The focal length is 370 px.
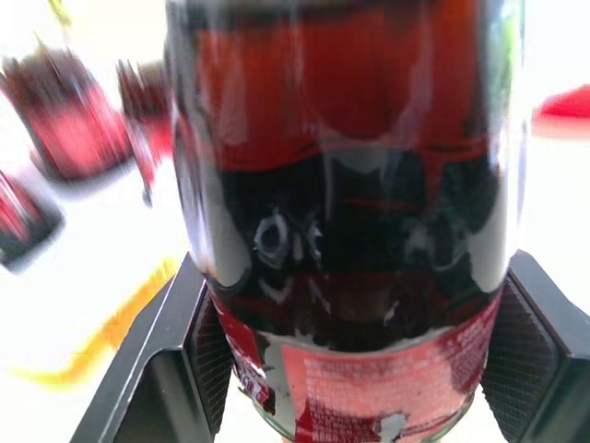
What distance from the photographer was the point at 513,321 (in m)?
0.06

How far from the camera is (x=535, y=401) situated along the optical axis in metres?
0.06

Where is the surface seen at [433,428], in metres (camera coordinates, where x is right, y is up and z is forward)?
(0.025, -0.036, 0.062)

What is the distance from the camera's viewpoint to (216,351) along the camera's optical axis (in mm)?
66

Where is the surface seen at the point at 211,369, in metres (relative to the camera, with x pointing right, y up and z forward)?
(-0.014, -0.026, 0.064)

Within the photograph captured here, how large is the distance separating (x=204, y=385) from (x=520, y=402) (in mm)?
55

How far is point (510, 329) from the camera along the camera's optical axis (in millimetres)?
64

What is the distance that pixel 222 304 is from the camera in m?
0.06

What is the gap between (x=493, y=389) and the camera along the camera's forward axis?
68 mm

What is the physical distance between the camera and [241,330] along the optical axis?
0.188ft

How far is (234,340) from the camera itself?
6.0 cm

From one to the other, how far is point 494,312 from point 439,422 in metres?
0.02

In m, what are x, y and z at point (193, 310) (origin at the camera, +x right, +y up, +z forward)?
(-0.017, -0.016, 0.063)

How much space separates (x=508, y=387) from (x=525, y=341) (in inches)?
0.40

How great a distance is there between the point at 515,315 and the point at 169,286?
6.2 cm

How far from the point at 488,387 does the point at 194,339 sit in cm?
5.7

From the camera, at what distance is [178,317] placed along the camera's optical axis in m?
0.06
